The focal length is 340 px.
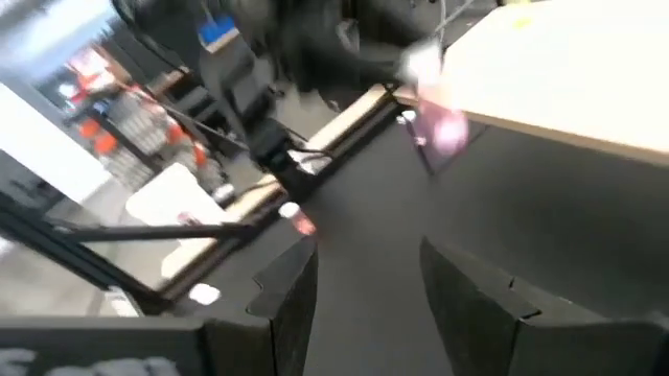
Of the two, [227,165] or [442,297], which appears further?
[227,165]

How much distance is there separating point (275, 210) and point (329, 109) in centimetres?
267.4

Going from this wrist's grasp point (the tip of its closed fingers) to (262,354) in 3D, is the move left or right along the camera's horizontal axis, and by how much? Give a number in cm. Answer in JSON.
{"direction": "left", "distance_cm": 2.2}

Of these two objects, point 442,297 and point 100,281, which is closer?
point 442,297

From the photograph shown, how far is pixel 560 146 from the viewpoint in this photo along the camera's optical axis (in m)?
0.424

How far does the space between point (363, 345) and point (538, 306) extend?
0.350 metres

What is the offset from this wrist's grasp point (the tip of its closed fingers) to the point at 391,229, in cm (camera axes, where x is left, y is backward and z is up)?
(-6.8, -36.9, -3.7)

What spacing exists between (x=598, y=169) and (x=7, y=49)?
5.326 metres

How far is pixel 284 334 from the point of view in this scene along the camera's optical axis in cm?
6.6

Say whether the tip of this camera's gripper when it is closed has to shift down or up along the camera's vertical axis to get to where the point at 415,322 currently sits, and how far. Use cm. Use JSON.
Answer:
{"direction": "down", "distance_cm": 12.4}

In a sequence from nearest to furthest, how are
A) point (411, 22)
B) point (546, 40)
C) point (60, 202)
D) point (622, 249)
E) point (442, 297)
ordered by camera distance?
1. point (442, 297)
2. point (411, 22)
3. point (622, 249)
4. point (546, 40)
5. point (60, 202)

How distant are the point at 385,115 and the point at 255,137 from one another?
26.5cm

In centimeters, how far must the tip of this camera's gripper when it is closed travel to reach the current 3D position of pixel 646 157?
20.9

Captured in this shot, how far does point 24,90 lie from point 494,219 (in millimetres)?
5286

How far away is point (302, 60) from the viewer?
0.212 metres

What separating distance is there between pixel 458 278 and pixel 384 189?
1.556 feet

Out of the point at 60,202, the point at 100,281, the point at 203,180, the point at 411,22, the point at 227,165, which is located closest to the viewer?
the point at 411,22

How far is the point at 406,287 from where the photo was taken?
398 millimetres

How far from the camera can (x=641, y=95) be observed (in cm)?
23.2

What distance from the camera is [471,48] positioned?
16.31 inches

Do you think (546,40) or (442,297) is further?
(546,40)

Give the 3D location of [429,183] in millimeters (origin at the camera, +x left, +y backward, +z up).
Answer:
(-139, -504, 10)

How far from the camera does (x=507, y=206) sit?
1.325 ft

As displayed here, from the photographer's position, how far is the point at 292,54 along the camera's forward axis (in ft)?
0.679

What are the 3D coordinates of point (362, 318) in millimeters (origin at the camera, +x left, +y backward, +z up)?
(-31, -401, -153)

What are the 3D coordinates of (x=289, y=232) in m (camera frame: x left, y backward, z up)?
(0.083, -0.601, -0.076)

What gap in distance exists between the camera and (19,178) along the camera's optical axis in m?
4.259
